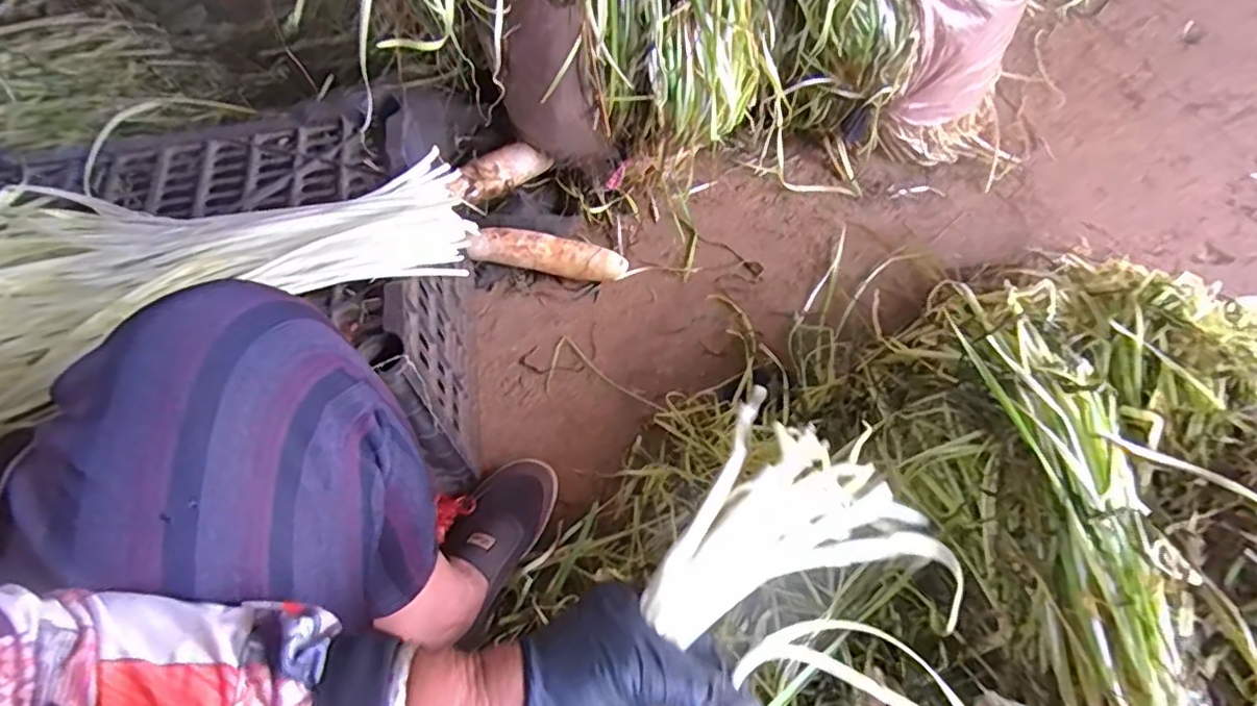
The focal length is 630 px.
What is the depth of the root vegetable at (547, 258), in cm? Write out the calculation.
Edges: (469, 238), (629, 270)
Physical size ≈ 22.9 cm
Apparent size = sqrt((629 - 469)^2 + (270 - 238)^2) = 163 px
Distance from the camera = focal length * physical size / apparent size = 630 * 22.9 / 163 = 88.5 cm
